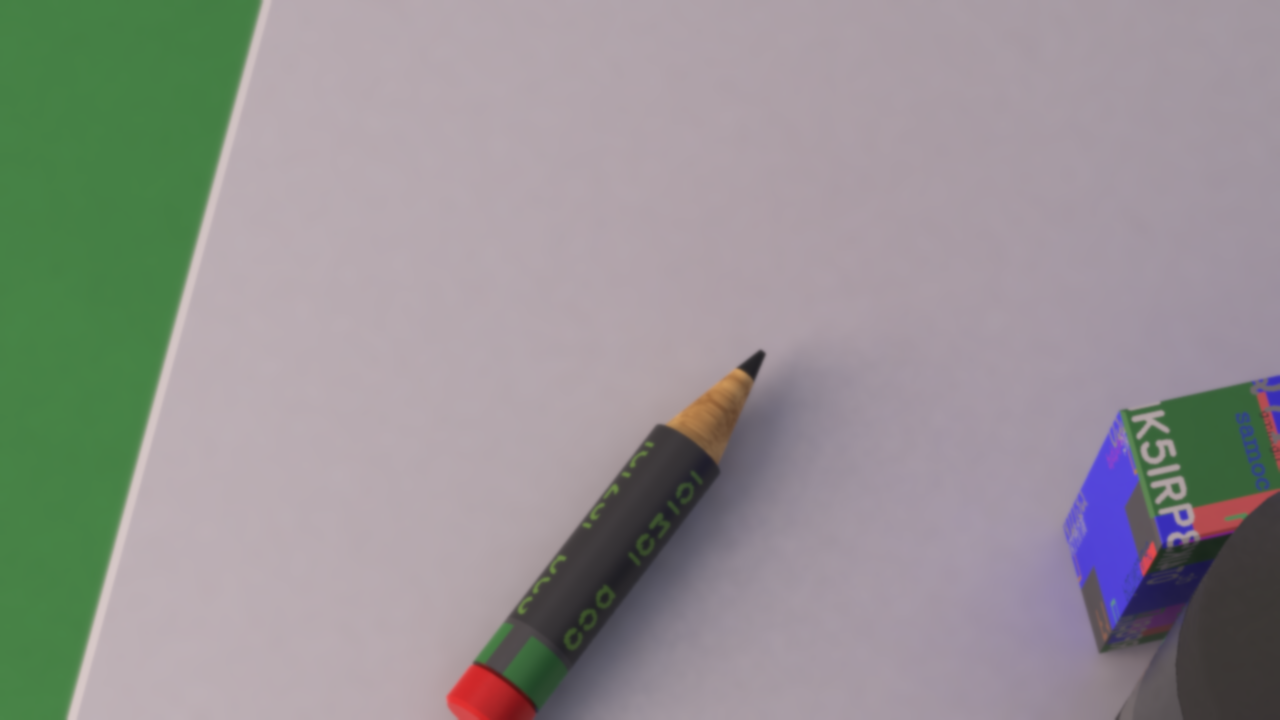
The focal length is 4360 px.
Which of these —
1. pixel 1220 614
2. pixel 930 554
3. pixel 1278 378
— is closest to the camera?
pixel 1220 614

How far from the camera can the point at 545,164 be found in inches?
34.29

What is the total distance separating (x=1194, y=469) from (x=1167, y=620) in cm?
6.1

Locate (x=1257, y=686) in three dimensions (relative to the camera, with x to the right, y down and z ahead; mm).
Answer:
(97, 52, 688)

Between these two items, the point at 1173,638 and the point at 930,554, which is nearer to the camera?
the point at 1173,638

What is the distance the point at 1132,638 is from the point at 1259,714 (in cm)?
14.8

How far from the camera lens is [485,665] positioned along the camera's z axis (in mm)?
825

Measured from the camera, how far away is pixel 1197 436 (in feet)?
2.555

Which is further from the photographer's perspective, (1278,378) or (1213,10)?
(1213,10)

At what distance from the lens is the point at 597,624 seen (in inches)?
32.69

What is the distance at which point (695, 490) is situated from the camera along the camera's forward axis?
2.751ft

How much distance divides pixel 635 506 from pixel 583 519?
0.037ft

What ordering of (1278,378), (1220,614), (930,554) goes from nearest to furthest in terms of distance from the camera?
1. (1220,614)
2. (1278,378)
3. (930,554)

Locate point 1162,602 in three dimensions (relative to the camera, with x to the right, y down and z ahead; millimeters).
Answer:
(98, 45, 814)

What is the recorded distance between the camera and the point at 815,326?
0.863 m

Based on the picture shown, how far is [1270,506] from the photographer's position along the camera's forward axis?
2.313ft

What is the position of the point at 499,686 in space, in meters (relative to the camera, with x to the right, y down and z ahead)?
(-0.026, 0.062, 0.821)

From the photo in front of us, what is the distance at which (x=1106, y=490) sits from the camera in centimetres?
80.5

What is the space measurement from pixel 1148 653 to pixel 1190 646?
134mm

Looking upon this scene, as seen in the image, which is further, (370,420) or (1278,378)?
(370,420)

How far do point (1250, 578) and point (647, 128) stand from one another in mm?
222

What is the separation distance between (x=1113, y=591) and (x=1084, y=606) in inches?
1.16

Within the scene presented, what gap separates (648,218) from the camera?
2.849ft
